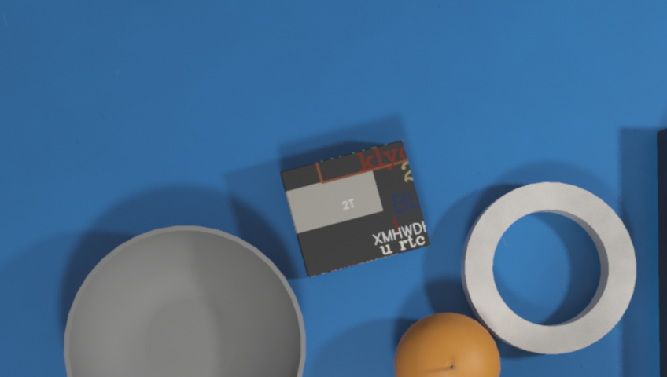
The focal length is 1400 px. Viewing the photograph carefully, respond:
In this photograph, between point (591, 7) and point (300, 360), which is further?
point (591, 7)

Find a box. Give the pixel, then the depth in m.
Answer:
(355, 208), 0.903 m

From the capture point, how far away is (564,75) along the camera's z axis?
94.4 centimetres

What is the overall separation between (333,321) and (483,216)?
0.396 feet

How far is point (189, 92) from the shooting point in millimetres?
936

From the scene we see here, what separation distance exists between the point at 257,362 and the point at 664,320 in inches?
10.54

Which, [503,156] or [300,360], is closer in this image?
[300,360]

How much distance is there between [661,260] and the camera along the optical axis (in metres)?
0.927

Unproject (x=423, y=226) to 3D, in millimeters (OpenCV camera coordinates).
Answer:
(58, 25, 903)

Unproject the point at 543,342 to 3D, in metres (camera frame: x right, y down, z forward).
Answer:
(0.135, 0.100, 0.905)

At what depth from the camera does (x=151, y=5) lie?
0.940 metres

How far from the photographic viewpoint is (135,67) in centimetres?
93.7

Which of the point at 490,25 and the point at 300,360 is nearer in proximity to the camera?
the point at 300,360

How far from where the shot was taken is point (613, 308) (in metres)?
0.908

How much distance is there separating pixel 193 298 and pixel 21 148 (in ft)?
0.498

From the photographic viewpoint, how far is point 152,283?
91.7 cm

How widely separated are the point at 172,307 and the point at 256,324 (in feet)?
0.186

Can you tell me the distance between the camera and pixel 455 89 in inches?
37.04
